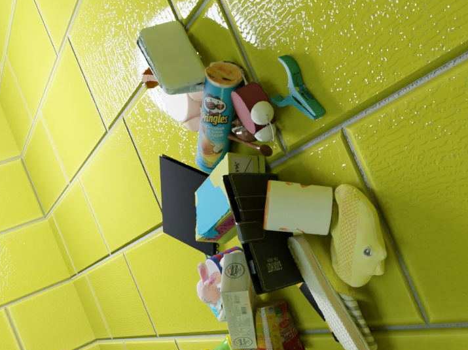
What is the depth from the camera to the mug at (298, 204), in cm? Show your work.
Edge pixels: (265, 204), (332, 212)
Actual size across the line of sight: about 11.1 cm
Size in pixels = sqrt((332 - 265)^2 + (212 - 204)^2) = 67 px
Focal length: about 600 px
Distance from the camera = focal length * actual size / size in pixels = 600 * 11.1 / 67 = 99.4 cm
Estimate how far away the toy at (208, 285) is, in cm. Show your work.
Edge pixels: (209, 259), (208, 304)
Actual size across the line of sight: about 10.0 cm
Size in pixels = sqrt((209 - 208)^2 + (304 - 259)^2) = 45 px
Distance from the camera = focal length * actual size / size in pixels = 600 * 10.0 / 45 = 133.3 cm
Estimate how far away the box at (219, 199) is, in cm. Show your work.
Edge pixels: (245, 154), (196, 240)
Actual size across the line of sight: about 19.9 cm
Size in pixels = sqrt((245 - 196)^2 + (240 - 154)^2) = 99 px
Distance from the camera = focal length * actual size / size in pixels = 600 * 19.9 / 99 = 120.6 cm
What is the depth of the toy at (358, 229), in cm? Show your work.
Edge pixels: (353, 185), (353, 287)
Actual size across the line of sight: about 16.0 cm
Size in pixels = 287 - 185 = 102 px
Distance from the camera = focal length * actual size / size in pixels = 600 * 16.0 / 102 = 94.1 cm
